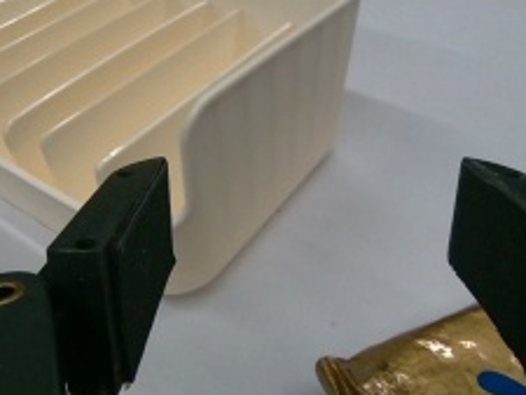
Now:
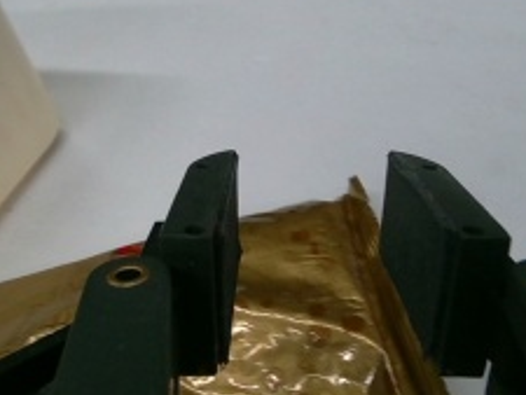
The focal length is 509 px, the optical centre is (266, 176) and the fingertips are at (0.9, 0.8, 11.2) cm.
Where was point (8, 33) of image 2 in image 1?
[349, 47]
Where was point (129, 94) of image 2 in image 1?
[397, 128]
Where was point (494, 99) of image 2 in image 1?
out of view
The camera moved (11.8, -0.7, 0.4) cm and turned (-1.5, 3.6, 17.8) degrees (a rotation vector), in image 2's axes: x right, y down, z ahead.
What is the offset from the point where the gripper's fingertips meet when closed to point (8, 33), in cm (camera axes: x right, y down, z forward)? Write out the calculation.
Same point in image 1: (349, 47)
Lens distortion: small
With the camera's turn undone = (349, 47) rotated by (1.5, -3.6, -17.8) degrees = (272, 19)
Disparity in x = 272 - 8 = 264 px
Pixels from centre = 272 - 266 = 6 px
Depth = (focal length * move right - pixels from centre * move ahead) / disparity = (509 * 11.8 - 6 * 0.4) / 264 = (6006.2 - 2.4) / 264 = 6003.8 / 264 = 22.7 cm
Right of the camera: about -11.6 cm
Down from the camera: about -6.5 cm
From the fingertips = (right, down, depth) - fingertips = (-11.6, -6.5, 22.7) - (0.9, 0.8, 11.2) = (-12.5, -7.3, 11.5) cm
Between the fingers? no
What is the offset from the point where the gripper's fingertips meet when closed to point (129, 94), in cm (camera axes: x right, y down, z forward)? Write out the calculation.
Same point in image 1: (397, 128)
Lens distortion: small
With the camera's turn undone = (397, 128) rotated by (1.5, -3.6, -17.8) degrees = (342, 83)
Disparity in x = 342 - 129 = 213 px
Pixels from centre = 342 - 266 = 76 px
Depth = (focal length * move right - pixels from centre * move ahead) / disparity = (509 * 11.8 - 76 * 0.4) / 213 = (6006.2 - 30.4) / 213 = 5975.8 / 213 = 28.1 cm
Right of the camera = (x - centre x) * depth / focal length = (129 - 266) * 28.1 / 509 = -7.6 cm
Down from the camera = (y - centre y) * depth / focal length = (94 - 176) * 28.1 / 509 = -4.5 cm
From the fingertips = (right, down, depth) - fingertips = (-7.6, -4.5, 28.1) - (0.9, 0.8, 11.2) = (-8.5, -5.3, 16.9) cm
Between the fingers? no
